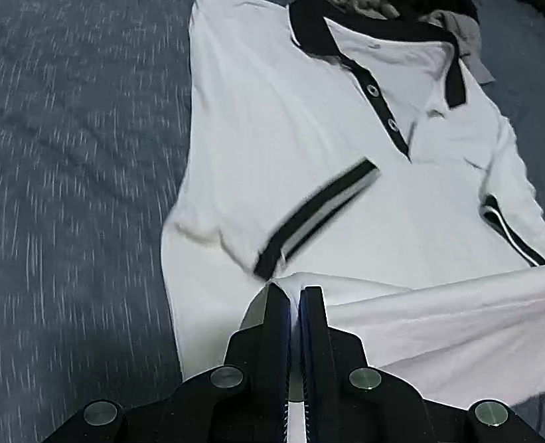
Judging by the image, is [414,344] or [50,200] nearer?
[414,344]

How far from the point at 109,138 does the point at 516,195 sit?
458 millimetres

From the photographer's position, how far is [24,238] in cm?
22.2

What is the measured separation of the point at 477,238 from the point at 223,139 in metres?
0.28

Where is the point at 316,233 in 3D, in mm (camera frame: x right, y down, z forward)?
(34, 9, 310)

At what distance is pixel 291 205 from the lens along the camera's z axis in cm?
30.7

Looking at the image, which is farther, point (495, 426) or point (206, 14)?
point (206, 14)

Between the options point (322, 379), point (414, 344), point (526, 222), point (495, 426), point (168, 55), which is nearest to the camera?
point (495, 426)

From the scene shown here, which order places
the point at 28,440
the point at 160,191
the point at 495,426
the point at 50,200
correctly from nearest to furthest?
the point at 495,426 → the point at 28,440 → the point at 50,200 → the point at 160,191

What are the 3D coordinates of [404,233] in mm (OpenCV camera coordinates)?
(116, 12, 349)

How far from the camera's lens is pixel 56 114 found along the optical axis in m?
0.26

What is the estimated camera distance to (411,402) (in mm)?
69

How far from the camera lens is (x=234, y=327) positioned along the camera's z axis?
257mm

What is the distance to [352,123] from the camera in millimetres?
377

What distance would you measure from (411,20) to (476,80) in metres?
0.17

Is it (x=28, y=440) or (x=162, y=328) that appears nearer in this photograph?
(x=28, y=440)

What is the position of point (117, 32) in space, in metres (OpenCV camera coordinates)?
(-0.138, -0.163, 0.315)

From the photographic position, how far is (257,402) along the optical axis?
0.251 feet

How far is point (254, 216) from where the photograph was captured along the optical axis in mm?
289

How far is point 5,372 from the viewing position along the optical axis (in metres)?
0.19

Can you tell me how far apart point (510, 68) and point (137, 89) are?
69.0 cm

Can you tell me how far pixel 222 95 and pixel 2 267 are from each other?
0.696 ft
